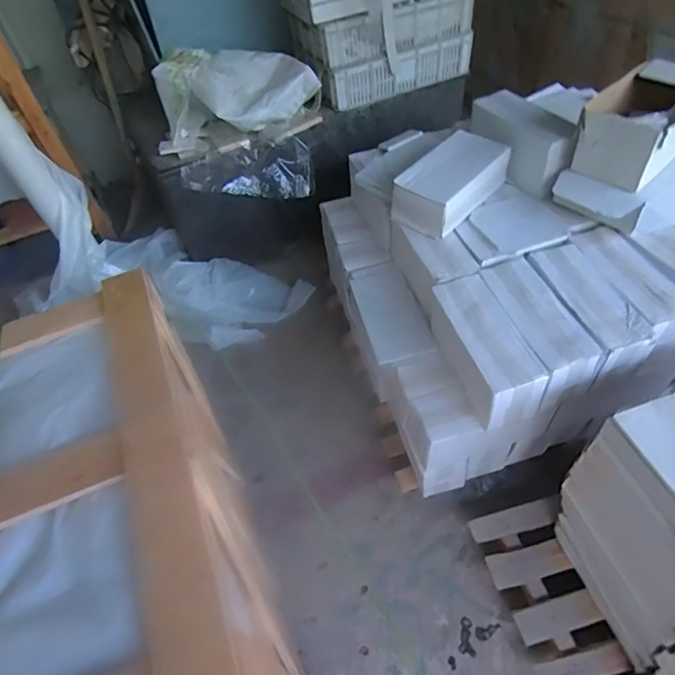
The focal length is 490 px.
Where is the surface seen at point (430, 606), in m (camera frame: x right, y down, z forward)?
(0.233, 0.676, 1.224)

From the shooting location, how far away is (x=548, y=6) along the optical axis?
2.29 meters

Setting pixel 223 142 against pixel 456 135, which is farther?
pixel 223 142

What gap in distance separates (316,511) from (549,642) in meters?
0.64

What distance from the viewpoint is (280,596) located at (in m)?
1.26

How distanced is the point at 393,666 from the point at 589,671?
0.43 m

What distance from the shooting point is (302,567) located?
1.30 meters

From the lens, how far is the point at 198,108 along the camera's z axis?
1696mm

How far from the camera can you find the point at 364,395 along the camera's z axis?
1608mm

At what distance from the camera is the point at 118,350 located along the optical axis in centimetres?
81.7

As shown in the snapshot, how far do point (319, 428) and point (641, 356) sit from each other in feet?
3.05

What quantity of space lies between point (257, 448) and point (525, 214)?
106.0 centimetres

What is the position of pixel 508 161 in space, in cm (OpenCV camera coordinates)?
(47.9, -49.2, 135.8)

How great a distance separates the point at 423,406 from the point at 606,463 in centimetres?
37.1

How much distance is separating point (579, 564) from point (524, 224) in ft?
2.83

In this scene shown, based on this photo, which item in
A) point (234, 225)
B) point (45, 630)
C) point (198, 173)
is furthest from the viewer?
point (234, 225)

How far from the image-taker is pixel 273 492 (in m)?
1.45

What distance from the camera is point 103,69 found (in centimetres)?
192.1

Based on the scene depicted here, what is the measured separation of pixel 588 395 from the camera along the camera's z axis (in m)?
1.15

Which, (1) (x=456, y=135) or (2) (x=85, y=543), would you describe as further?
(1) (x=456, y=135)

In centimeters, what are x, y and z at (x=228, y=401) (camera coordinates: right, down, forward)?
(-37.3, 21.9, 166.3)

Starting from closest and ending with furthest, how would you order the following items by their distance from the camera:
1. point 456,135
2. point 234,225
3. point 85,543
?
point 85,543 < point 456,135 < point 234,225

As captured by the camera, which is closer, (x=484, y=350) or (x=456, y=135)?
(x=484, y=350)
